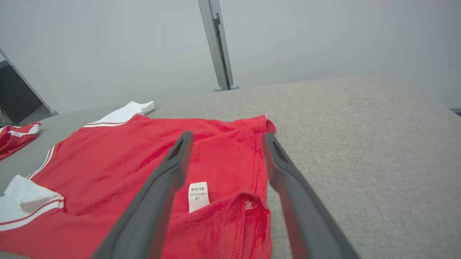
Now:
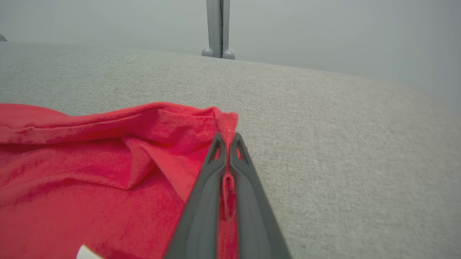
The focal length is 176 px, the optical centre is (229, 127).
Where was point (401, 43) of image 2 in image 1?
[365, 47]
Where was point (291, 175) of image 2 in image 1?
[287, 137]
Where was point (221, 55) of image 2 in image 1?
[229, 89]
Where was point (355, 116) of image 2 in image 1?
[325, 101]
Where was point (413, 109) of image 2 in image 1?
[368, 88]
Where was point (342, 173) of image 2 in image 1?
[318, 130]
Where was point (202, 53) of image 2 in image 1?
[214, 90]
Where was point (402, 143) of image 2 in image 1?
[358, 109]
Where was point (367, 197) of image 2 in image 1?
[334, 138]
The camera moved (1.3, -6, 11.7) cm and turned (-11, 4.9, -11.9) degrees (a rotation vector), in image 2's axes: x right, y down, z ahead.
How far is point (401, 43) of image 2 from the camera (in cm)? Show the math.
In image 1: (365, 47)
Lens distortion: too large to triangulate
Depth ≈ 43.7 cm
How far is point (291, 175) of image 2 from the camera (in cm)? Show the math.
In image 1: (287, 137)
Lens distortion: small
Corrected for the turn = (287, 137) rotated by (11, -4.9, 11.9) degrees = (271, 113)
Shift in y = 113 − 175 = -62 px
Pixels from centre = 113 − 127 = -14 px
Depth = (focal length × move down − pixels from centre × move ahead) / shift = (176 × (-6) − (-14) × 11.7) / (-62) = (-1056 − (-163.8)) / (-62) = -892.2 / (-62) = 14.4 cm
